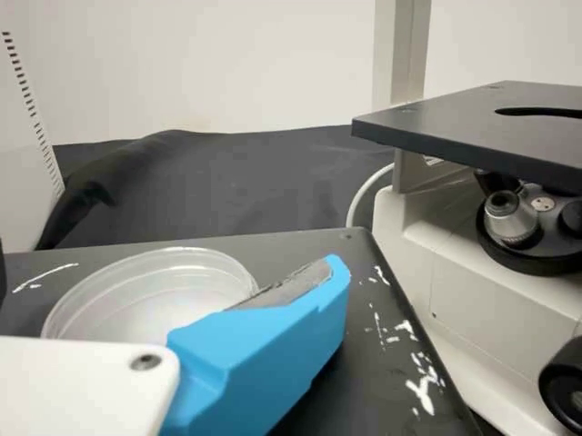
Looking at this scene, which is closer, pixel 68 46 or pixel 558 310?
pixel 558 310

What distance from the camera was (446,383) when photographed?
0.13 meters

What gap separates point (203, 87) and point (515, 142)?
2.331 feet

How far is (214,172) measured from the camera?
59.9 centimetres

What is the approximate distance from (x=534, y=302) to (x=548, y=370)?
3.8cm

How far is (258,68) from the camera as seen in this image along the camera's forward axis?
0.77 metres

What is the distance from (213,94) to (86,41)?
0.25 metres

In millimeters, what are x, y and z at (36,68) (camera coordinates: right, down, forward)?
(-486, -292, 776)

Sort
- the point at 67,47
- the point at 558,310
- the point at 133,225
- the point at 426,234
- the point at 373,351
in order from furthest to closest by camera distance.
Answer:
1. the point at 67,47
2. the point at 133,225
3. the point at 426,234
4. the point at 558,310
5. the point at 373,351

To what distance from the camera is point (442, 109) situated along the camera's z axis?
245mm

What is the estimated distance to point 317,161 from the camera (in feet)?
1.95

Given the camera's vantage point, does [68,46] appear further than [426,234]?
Yes

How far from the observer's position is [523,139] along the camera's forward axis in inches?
7.09

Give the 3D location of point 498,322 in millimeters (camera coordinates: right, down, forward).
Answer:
(117, 57, 221)

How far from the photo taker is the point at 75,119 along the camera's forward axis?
830 mm

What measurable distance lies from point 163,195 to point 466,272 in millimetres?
422

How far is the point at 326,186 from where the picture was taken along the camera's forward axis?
0.51 meters
